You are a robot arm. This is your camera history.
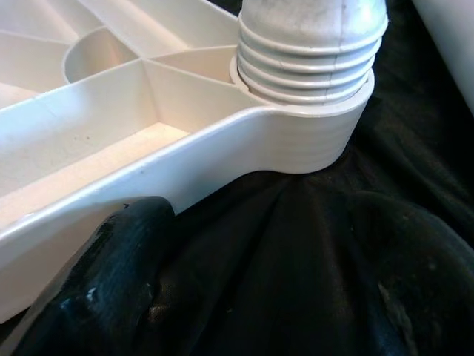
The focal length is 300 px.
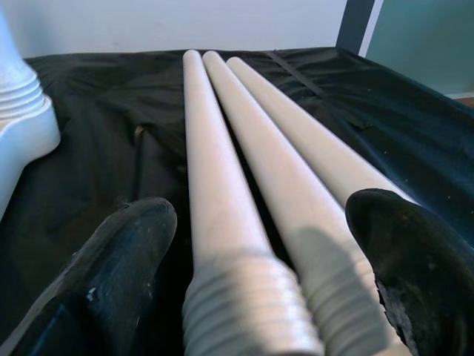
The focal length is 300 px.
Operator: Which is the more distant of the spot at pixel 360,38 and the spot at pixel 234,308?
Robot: spot at pixel 360,38
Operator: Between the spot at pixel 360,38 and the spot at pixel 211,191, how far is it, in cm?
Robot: 56.9
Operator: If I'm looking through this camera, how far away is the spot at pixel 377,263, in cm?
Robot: 8.2
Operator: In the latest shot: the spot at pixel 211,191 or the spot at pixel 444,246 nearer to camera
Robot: spot at pixel 444,246
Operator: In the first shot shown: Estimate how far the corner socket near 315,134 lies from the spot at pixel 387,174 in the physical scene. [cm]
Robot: 4.3
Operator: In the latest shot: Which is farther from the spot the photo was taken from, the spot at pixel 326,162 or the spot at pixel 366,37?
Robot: spot at pixel 366,37
